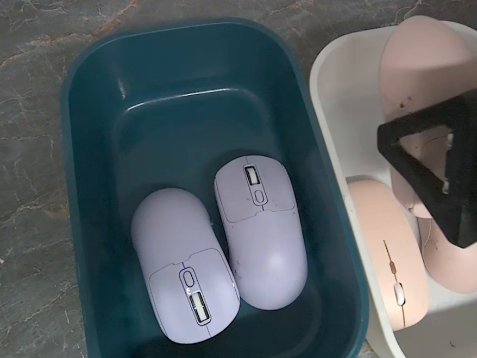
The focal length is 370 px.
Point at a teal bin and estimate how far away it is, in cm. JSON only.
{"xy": [177, 97], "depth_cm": 31.4}
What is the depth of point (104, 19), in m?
0.340
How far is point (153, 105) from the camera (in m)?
0.311
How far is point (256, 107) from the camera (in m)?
0.318
